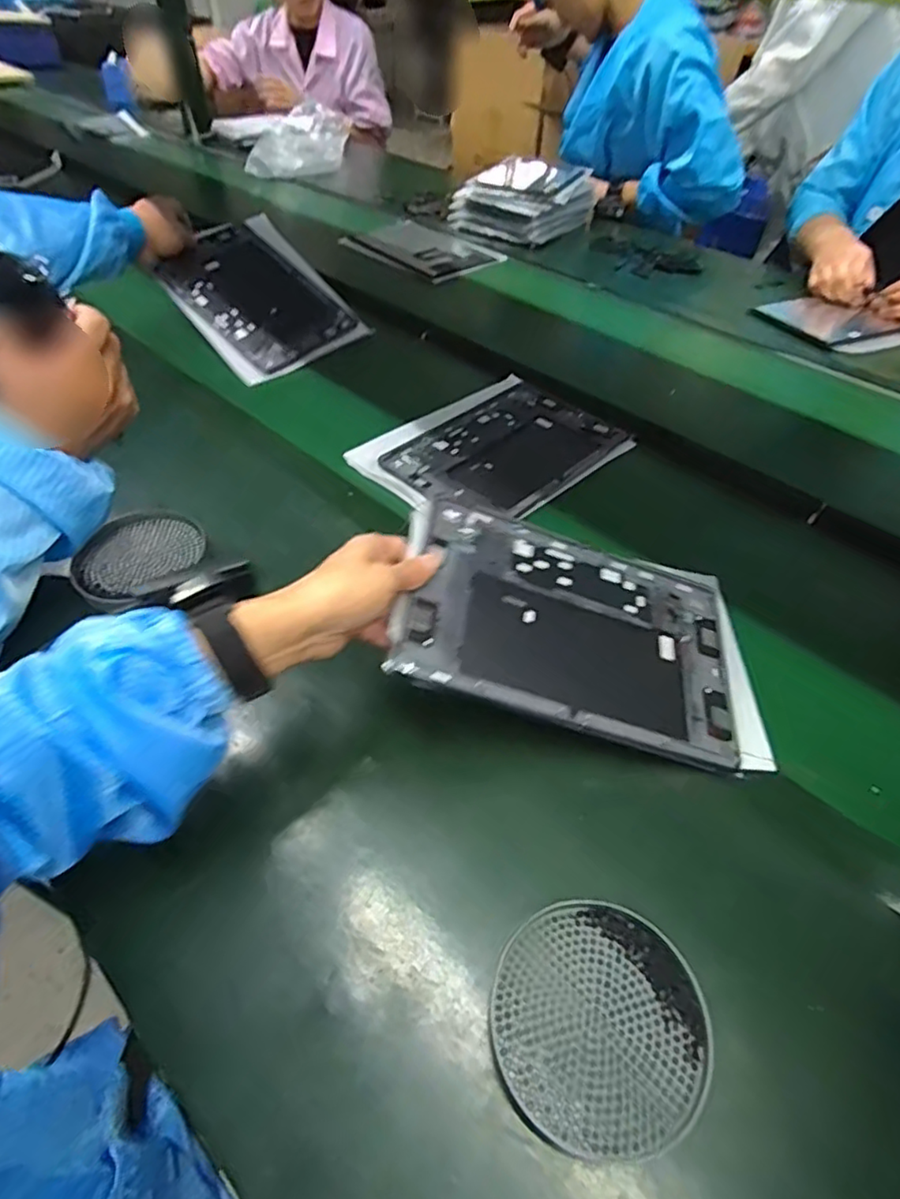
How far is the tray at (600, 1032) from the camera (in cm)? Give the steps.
Opposite edges: (600, 901), (600, 1163)
Real size: about 14.1 cm
Apparent size = 1163 - 901 = 262 px
Focal length: about 610 px
Depth = focal length * real size / apparent size = 610 * 14.1 / 262 = 32.8 cm
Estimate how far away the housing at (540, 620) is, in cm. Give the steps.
Opposite edges: (390, 620), (738, 727)
Real size: about 27.4 cm
Apparent size = sqrt((738 - 390)^2 + (727 - 620)^2) = 364 px
Depth = focal length * real size / apparent size = 610 * 27.4 / 364 = 45.9 cm
